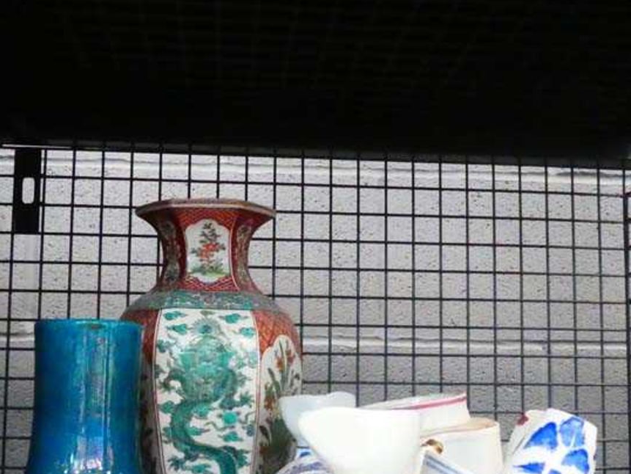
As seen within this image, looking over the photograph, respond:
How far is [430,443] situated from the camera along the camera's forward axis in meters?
0.55

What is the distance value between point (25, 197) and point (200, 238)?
231 mm

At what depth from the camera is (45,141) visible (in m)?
1.03

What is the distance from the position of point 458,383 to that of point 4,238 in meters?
0.55

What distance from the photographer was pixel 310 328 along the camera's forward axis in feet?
3.68

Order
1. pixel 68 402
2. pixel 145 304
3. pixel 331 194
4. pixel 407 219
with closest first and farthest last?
pixel 68 402 < pixel 145 304 < pixel 331 194 < pixel 407 219

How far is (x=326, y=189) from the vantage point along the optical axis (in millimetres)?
1231

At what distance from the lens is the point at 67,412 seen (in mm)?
721

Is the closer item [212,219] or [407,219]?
[212,219]

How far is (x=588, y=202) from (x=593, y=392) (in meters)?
0.29

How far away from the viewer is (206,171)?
1.18 metres

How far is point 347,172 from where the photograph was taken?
1.16m

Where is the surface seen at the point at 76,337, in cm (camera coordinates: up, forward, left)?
(-8, 73, 19)

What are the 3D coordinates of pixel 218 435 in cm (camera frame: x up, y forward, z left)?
(-18, 82, 9)

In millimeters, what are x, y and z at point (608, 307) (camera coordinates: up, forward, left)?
(-89, 1180, -372)

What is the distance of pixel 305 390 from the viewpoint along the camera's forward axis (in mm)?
1051

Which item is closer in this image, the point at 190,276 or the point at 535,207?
the point at 190,276

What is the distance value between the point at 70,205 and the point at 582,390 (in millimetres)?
634

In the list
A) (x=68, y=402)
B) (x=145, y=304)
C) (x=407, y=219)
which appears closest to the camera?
(x=68, y=402)

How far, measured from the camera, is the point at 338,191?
126cm

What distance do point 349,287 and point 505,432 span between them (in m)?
0.28

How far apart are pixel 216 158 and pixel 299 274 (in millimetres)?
202

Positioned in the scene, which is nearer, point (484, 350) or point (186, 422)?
point (186, 422)
